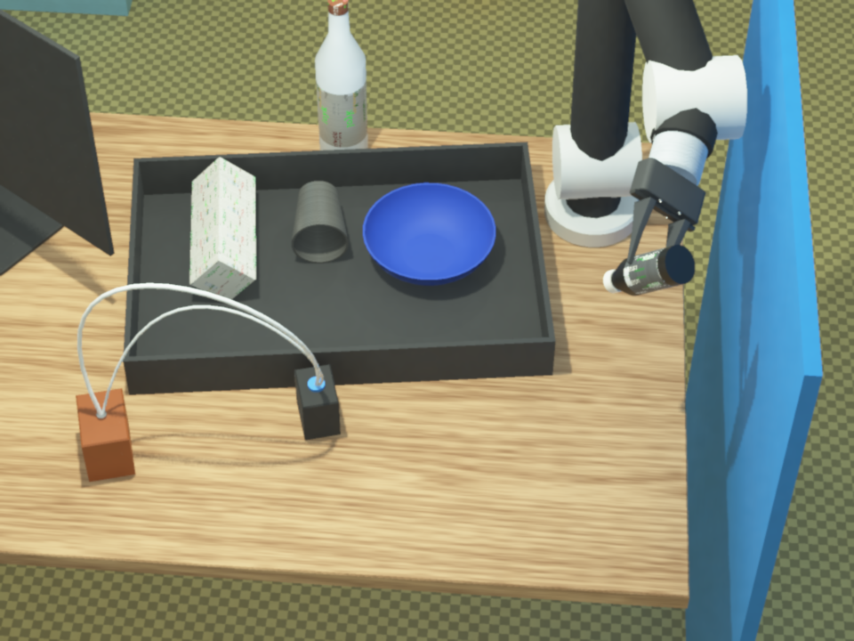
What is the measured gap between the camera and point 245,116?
13.420 ft

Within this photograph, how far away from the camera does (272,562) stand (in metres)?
2.509

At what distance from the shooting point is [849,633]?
10.692 ft

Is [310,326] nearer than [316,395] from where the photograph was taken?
No

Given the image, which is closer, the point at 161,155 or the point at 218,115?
the point at 161,155

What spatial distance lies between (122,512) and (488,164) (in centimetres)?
80.4

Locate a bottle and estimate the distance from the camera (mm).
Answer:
(341,85), 2863 mm

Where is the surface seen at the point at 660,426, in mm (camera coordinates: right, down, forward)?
(325, 148, 2658)

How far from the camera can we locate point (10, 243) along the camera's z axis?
2.867m

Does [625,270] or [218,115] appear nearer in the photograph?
[625,270]

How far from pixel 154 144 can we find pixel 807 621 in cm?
136.7

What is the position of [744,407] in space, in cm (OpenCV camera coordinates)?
(43.7, 11.9, 263.1)

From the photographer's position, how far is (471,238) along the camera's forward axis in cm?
286.8

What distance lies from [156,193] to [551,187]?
60.8cm

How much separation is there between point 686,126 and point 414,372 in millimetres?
528

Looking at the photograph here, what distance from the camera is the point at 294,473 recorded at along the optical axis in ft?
8.542

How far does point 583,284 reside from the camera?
2831 mm

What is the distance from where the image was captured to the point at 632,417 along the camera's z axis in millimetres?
2669
